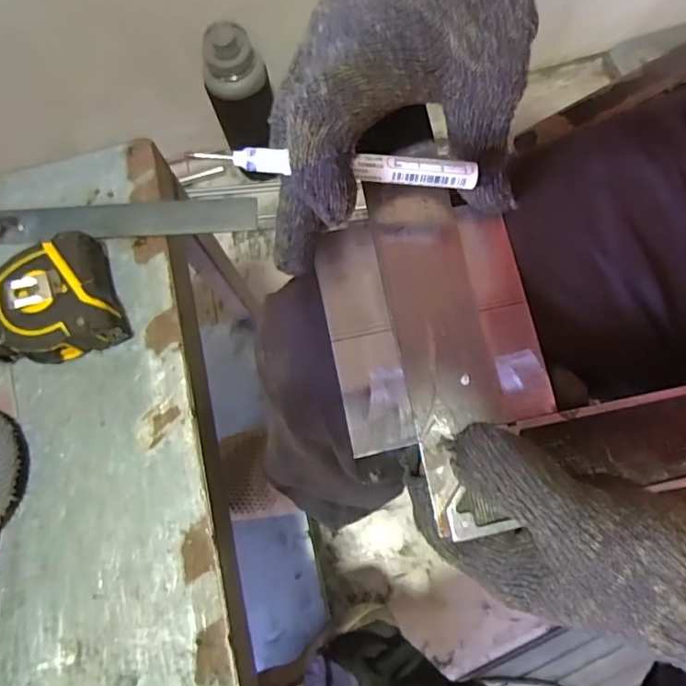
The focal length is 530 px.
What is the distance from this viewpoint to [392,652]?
565 mm

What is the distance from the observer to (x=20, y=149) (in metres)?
0.848

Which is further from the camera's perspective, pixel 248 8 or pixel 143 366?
pixel 248 8

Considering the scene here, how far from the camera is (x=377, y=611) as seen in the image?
2.052 ft

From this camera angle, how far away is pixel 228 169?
3.278 feet

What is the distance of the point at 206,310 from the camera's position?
0.929 meters

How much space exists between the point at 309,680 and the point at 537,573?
17.27 inches

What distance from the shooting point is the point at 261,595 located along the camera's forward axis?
2.212ft

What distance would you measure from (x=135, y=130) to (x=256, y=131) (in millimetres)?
233

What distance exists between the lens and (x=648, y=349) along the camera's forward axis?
299mm

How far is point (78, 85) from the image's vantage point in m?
0.807

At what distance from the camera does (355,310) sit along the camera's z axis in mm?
259

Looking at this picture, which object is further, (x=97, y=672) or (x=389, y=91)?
(x=97, y=672)

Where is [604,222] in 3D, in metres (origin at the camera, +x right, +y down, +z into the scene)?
(0.139, -0.064, 0.278)

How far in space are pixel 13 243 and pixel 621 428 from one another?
396mm

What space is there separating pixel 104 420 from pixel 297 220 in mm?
189

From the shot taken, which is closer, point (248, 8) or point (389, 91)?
point (389, 91)

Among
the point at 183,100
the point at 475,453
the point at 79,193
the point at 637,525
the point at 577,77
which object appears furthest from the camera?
the point at 577,77

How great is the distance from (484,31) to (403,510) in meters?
0.724

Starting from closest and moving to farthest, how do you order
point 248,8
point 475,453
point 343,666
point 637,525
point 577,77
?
point 637,525 < point 475,453 < point 343,666 < point 248,8 < point 577,77

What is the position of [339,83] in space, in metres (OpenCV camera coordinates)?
(-0.001, -0.097, 0.197)

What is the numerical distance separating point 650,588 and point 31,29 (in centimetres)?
90.4

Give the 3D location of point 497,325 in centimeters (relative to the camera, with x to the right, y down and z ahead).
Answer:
(7.7, -0.9, 26.1)
